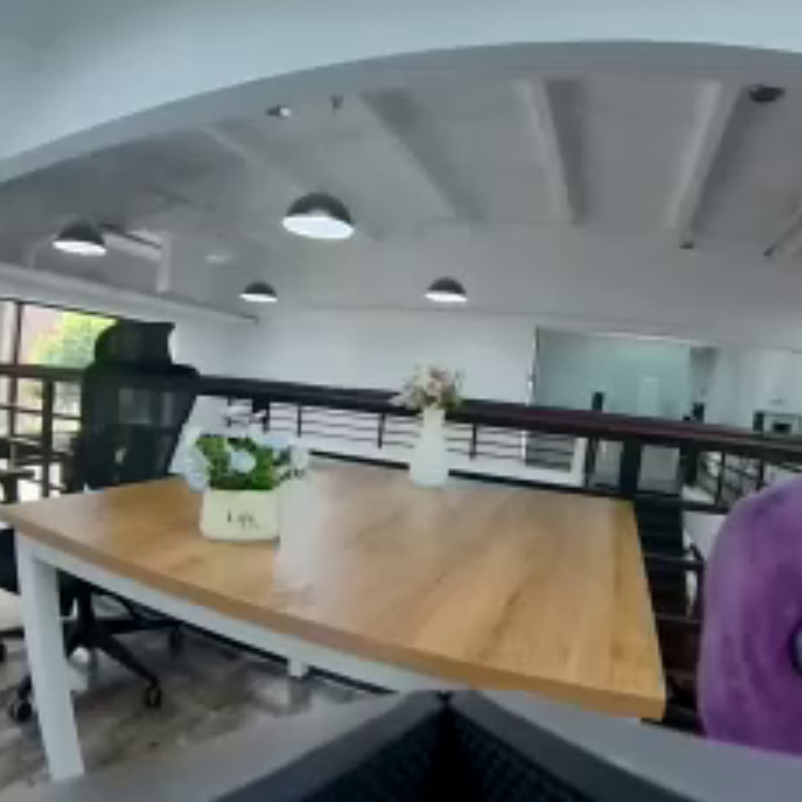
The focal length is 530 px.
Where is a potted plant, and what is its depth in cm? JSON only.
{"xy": [239, 464], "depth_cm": 72.2}
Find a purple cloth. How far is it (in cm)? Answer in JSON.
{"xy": [775, 579], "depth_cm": 17.7}
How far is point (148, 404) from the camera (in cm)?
165.7
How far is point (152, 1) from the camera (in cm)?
202.8
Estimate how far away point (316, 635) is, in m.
0.534
